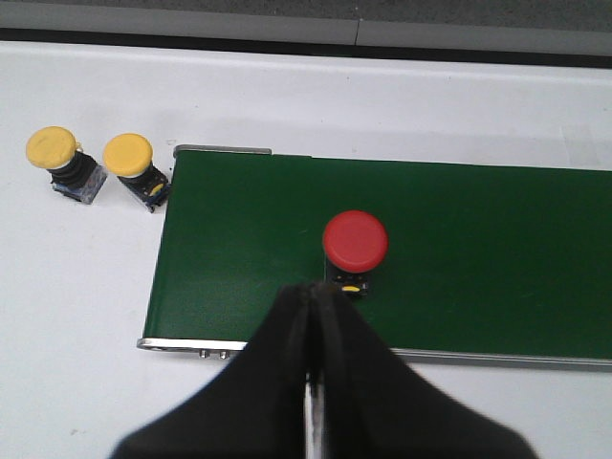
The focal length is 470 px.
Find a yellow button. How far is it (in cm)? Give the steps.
Pixel: (128, 153)
Edge pixels: (103, 154), (151, 154)
Apparent size = 151 - 103 = 48 px
Physical size: about 3.6 cm
Depth = focal length * physical size / apparent size = 470 * 3.6 / 48 = 35.2 cm
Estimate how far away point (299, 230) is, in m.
0.354
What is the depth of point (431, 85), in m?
0.496
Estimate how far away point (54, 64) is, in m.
0.496
